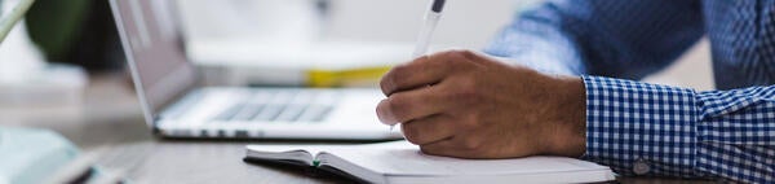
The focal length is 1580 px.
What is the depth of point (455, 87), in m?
0.874
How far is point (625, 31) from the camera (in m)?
1.344
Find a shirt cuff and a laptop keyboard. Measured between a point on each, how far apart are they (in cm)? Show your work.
Shirt cuff: pixel (641, 127), depth ~ 91.0 cm
Laptop keyboard: pixel (280, 106), depth ~ 117.5 cm
Difference in the image plane ~ 22.6 cm
Depth difference = 117.5 - 91.0 = 26.5 cm
Total distance = sqrt(difference in the image plane**2 + depth difference**2) = sqrt(22.6**2 + 26.5**2) = 34.8 cm
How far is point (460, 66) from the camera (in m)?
0.879
